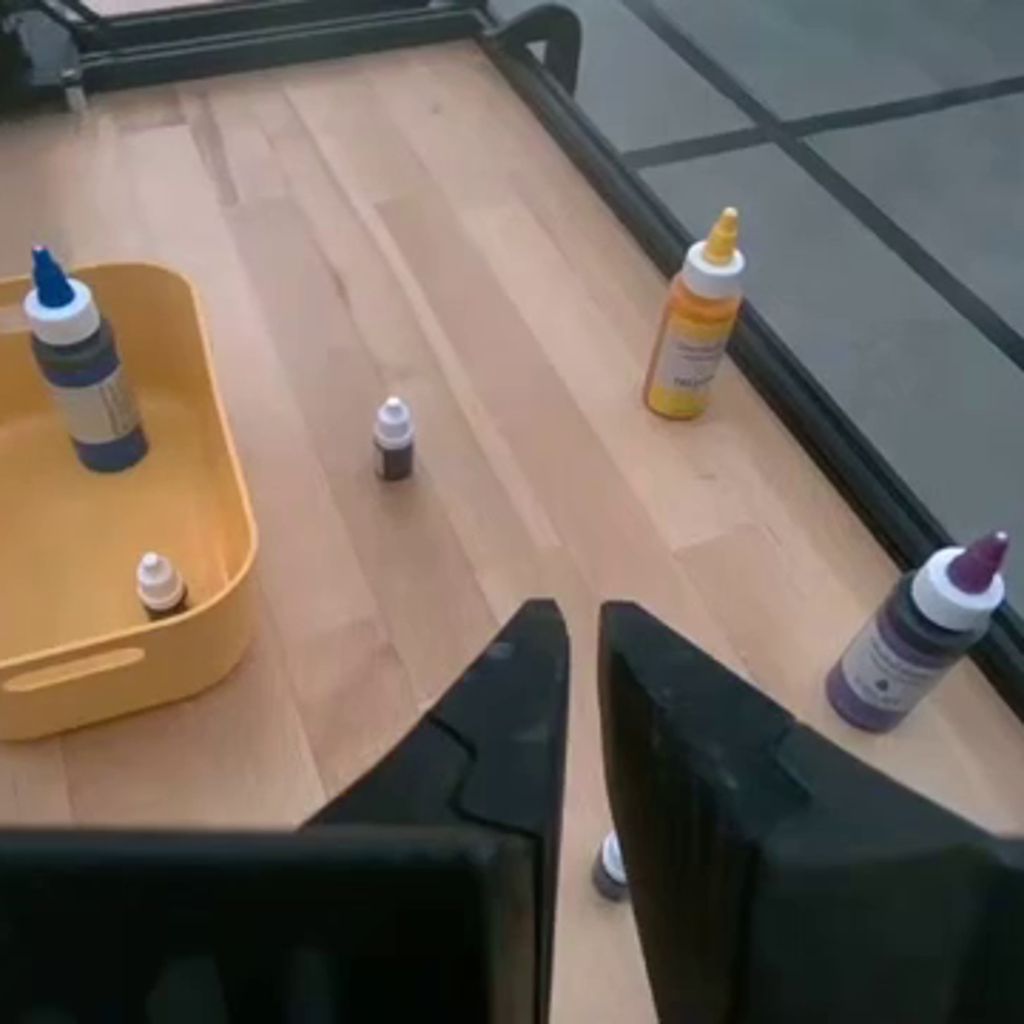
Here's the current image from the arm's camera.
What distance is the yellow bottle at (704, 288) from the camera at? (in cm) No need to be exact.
It's 44cm away.
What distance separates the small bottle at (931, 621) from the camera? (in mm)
Looks like 333mm.
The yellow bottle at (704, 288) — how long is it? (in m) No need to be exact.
Somewhere around 0.11m.
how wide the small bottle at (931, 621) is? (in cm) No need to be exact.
About 3cm, judging by the image.
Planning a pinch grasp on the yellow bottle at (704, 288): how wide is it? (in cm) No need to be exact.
Somewhere near 3cm.
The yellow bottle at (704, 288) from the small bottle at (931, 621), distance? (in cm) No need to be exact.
Around 19cm.
